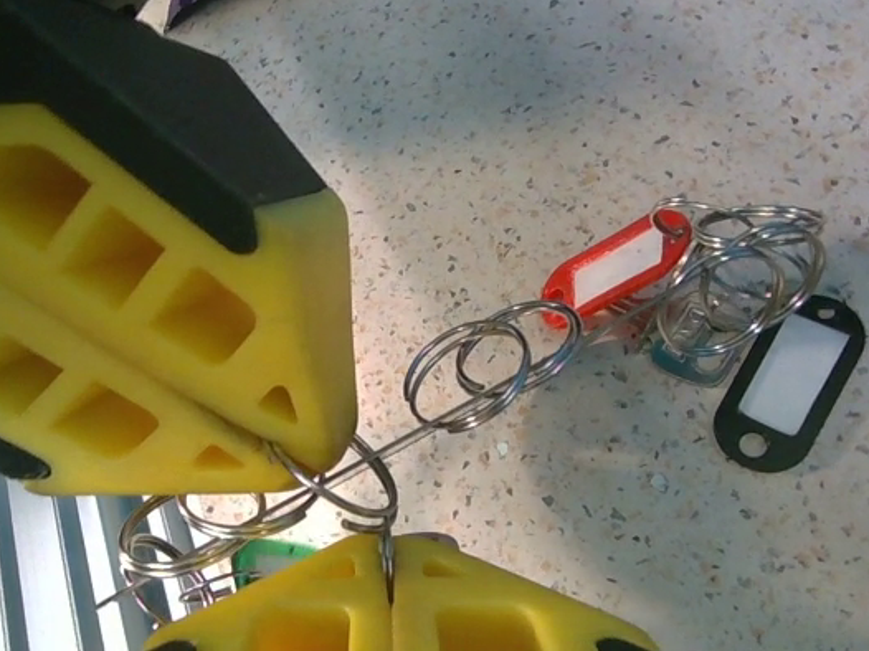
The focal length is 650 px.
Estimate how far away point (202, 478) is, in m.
0.087
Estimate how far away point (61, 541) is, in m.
0.231
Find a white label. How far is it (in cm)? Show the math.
Position in the image: (805, 349)
Edge pixels: (765, 424), (818, 325)
Apparent span = sqrt((818 - 765)^2 + (424 - 325)^2) = 112 px
Actual span: about 3.0 cm
Distance from the camera = focal length * actual span / apparent span = 650 * 3.0 / 112 = 17.4 cm
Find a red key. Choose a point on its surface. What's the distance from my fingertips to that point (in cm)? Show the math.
Where the fingertips would meet: pixel (393, 570), depth: about 9.3 cm
Red key: pixel (640, 253), depth: about 16.5 cm
Ahead = object depth - fingertip depth = 16.5 - 9.3 = 7.2 cm
Right of the fingertips: about 6.4 cm
Down from the fingertips: about -5.4 cm
Distance = sqrt(ahead^2 + right^2 + down^2) = sqrt(7.2^2 + 6.4^2 + (-5.4)^2) = 11.0 cm
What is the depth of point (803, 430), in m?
0.158
